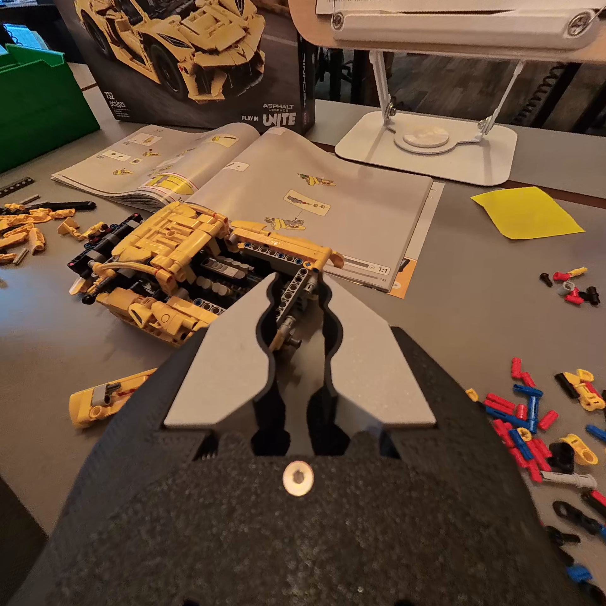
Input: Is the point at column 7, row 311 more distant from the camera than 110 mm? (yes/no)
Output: Yes.
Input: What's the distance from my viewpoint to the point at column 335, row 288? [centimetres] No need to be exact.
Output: Approximately 12 cm.
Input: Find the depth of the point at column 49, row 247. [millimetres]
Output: Approximately 294 mm.
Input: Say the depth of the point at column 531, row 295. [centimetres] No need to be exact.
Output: Approximately 22 cm.
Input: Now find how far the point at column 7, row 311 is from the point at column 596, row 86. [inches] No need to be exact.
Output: Approximately 138 in.
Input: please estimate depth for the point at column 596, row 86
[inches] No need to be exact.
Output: Approximately 77 in.
